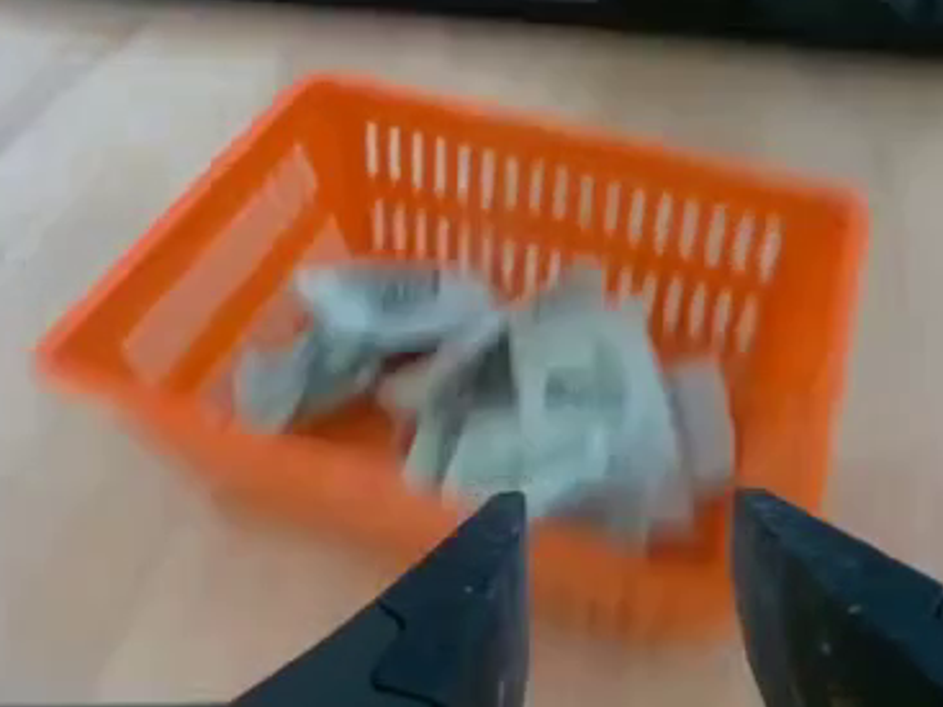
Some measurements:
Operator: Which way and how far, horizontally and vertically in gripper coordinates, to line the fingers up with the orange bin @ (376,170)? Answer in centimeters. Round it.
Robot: To center the orange bin @ (376,170) on the tool axis, the gripper moves 6 centimeters left and 3 centimeters up.
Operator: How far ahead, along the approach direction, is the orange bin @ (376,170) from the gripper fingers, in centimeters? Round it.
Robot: Moving straight along its axis, the tool tip reaches the level of the orange bin @ (376,170) after 14 centimeters.
